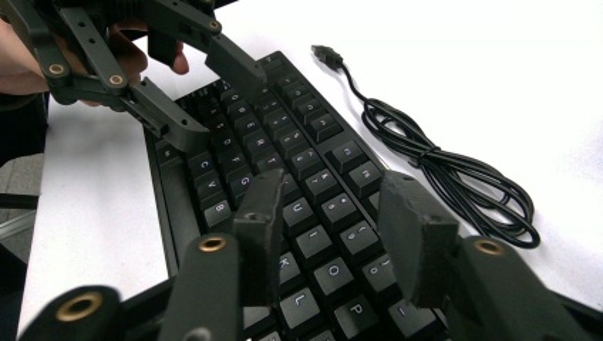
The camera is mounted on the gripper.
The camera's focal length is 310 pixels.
camera range to point 343,313 ... 12.5 centimetres
point 359,253 depth (from camera) ... 13.9 centimetres
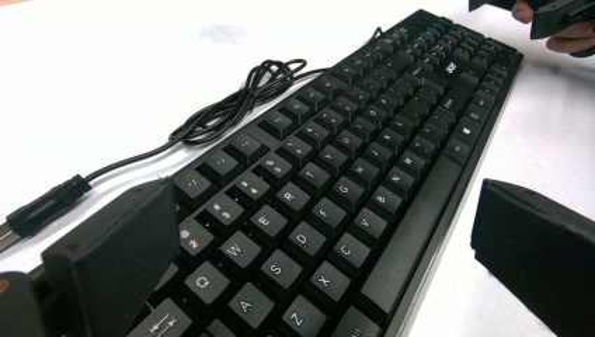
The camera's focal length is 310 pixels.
camera range to point 350,246 ... 14.3 centimetres
point 472,69 depth (from camera) ... 28.6 centimetres
